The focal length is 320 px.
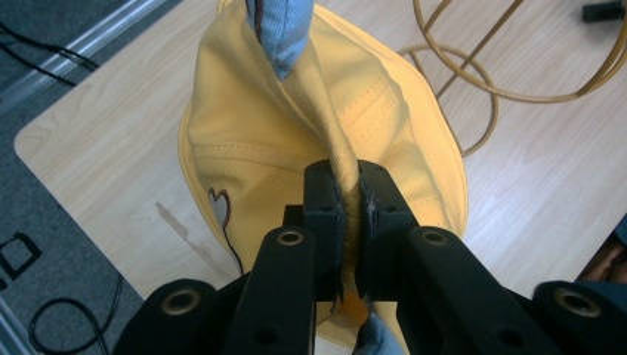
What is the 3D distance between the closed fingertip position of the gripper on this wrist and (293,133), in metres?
0.034

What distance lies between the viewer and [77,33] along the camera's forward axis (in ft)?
3.607

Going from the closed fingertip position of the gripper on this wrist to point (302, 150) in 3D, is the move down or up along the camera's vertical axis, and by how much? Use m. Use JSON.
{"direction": "up", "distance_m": 0.019}

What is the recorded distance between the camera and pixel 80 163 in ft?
1.277

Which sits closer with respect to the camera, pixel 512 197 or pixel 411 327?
pixel 411 327

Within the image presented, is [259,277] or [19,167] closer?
[259,277]

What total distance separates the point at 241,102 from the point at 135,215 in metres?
0.307

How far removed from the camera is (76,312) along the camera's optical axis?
36.78 inches

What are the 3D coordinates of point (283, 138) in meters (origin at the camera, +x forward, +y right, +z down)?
(0.131, -0.012, -0.016)

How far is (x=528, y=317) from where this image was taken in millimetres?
51

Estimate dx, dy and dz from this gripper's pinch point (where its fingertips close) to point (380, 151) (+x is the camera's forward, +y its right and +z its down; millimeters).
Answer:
(26, 20, -19)

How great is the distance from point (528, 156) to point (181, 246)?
0.437m

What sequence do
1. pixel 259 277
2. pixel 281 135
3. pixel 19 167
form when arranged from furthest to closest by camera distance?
1. pixel 19 167
2. pixel 281 135
3. pixel 259 277

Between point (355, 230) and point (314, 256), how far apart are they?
29 millimetres

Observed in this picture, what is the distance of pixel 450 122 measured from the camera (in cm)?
40.7

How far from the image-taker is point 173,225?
0.376 metres

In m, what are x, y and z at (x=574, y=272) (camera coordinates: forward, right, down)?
(0.371, 0.304, 0.111)

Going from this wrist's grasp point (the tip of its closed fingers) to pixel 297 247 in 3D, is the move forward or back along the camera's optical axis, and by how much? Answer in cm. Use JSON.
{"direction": "back", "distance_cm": 4.3}

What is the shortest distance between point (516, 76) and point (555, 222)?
193mm

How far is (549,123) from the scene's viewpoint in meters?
0.408

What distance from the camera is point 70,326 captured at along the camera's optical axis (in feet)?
3.047

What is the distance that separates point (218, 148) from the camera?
143 mm

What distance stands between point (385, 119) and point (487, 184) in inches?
12.18

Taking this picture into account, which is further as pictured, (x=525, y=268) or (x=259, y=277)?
(x=525, y=268)

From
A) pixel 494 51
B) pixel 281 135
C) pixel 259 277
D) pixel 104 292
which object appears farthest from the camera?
pixel 104 292

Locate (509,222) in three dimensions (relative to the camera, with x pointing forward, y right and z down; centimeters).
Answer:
(38.2, 23.4, 5.4)

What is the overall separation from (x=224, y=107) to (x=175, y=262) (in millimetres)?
283
